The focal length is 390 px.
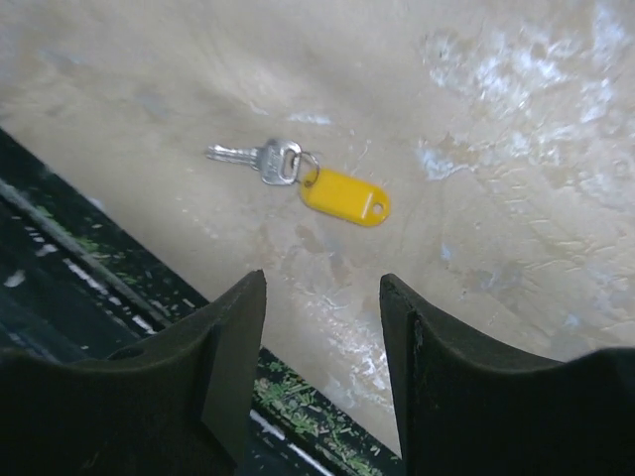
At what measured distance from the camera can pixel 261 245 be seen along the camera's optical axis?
22.2 centimetres

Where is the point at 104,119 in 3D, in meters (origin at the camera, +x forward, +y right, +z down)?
(0.225, -0.128, -0.072)

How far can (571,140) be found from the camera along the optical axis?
194 mm

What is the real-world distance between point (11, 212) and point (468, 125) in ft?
0.900

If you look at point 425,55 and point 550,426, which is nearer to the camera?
point 550,426

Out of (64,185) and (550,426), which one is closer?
(550,426)

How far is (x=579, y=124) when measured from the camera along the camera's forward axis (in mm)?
193

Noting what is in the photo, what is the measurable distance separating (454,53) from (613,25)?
0.074 metres

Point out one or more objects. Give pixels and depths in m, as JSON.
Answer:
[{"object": "black rail", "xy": [89, 288], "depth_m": 0.237}, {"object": "yellow tag", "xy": [345, 196], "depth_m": 0.210}]

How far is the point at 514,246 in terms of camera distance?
20.4cm

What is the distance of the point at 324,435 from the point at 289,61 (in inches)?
8.65

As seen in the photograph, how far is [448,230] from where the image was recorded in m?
0.208

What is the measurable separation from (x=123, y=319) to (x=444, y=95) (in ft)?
0.740

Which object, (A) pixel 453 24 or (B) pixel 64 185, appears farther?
(B) pixel 64 185

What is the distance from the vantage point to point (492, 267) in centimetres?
20.7

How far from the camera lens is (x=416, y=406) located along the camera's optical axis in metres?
0.093

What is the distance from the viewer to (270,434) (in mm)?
235

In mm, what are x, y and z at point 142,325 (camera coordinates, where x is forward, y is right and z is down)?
(237, -111, 51)
